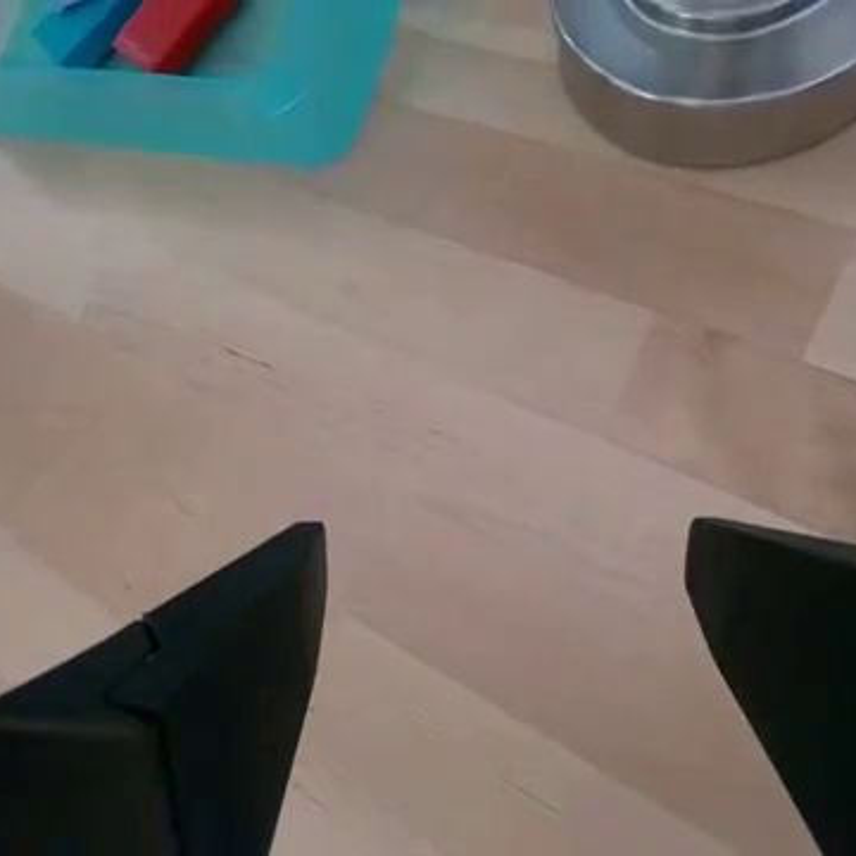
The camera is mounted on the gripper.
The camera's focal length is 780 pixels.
The blue block closer than 24 cm to the fingertips? Reply YES or NO.
NO.
